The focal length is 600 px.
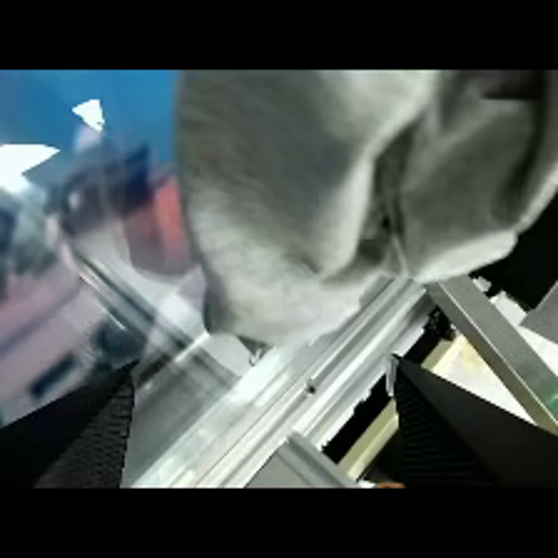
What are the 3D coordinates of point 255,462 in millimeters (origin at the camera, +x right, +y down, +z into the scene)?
(-3, 103, 355)

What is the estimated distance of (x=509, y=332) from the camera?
419 millimetres

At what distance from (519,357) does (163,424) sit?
259 mm

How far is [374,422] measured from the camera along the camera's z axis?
70.6 cm

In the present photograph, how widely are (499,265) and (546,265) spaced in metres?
0.049

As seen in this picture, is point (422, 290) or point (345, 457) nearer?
point (422, 290)

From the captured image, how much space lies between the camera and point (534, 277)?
558 millimetres

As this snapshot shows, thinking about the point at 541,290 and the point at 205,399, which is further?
the point at 541,290

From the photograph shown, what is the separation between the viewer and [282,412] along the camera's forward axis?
37.3 cm

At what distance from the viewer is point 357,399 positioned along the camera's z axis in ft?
1.632

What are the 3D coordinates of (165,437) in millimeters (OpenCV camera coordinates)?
(-43, 67, 271)

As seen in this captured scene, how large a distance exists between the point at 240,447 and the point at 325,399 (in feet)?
0.230

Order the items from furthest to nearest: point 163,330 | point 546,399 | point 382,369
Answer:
point 382,369 → point 546,399 → point 163,330

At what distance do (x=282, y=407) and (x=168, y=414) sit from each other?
0.403 feet

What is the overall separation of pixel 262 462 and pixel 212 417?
2.86 inches

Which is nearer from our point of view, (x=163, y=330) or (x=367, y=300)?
(x=163, y=330)

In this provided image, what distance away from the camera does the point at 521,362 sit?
402 mm

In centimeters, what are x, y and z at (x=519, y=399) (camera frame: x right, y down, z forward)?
(17.1, 7.4, 39.6)

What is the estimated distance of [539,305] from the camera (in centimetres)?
57.3

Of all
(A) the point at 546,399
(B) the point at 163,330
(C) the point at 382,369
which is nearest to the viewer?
(B) the point at 163,330

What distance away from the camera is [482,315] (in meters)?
0.422

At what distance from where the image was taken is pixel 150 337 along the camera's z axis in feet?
0.779

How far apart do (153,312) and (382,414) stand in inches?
21.12
